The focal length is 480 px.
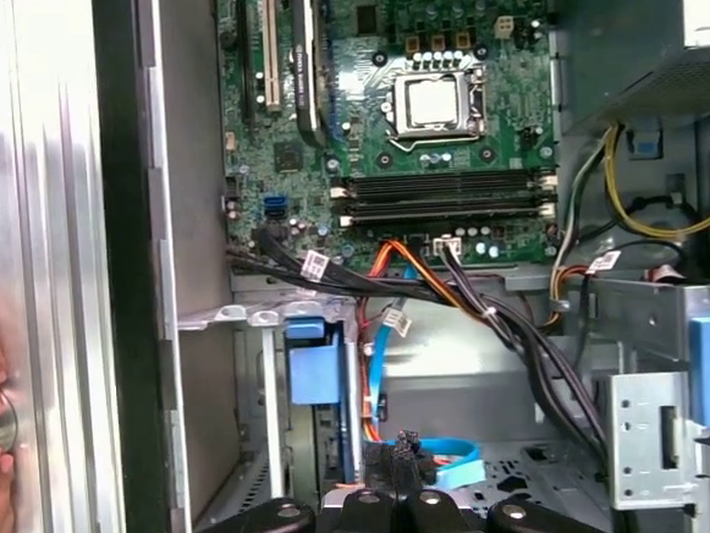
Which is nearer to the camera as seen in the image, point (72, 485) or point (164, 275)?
point (164, 275)

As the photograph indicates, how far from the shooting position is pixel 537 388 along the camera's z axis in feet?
0.856

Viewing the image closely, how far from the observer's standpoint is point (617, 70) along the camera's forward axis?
27.3 centimetres

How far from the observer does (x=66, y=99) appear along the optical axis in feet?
1.283

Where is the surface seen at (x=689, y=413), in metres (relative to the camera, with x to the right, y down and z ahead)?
(0.148, 0.065, 0.208)

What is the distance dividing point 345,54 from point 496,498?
0.327 metres

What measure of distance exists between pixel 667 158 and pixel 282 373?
12.82 inches

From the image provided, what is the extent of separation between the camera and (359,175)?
1.178 feet

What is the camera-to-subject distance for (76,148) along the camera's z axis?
0.391 meters

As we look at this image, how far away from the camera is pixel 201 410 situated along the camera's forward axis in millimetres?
295

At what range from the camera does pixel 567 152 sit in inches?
14.25

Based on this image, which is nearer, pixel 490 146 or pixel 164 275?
pixel 164 275

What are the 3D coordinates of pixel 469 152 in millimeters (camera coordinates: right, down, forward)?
(85, -84, 356)

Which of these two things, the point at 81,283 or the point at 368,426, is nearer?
the point at 368,426

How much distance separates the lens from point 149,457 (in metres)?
0.209

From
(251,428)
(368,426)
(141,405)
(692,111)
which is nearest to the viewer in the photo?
(141,405)

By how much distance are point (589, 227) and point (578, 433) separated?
0.173 metres

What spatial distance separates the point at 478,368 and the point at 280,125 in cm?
23.9

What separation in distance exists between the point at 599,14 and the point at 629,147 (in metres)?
0.109

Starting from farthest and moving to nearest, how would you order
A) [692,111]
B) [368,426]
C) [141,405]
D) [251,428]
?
[251,428]
[692,111]
[368,426]
[141,405]

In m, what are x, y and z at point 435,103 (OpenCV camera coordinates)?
(0.059, -0.119, 0.352)

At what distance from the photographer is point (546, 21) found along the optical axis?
13.87 inches

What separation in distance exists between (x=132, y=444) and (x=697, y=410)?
0.245 meters
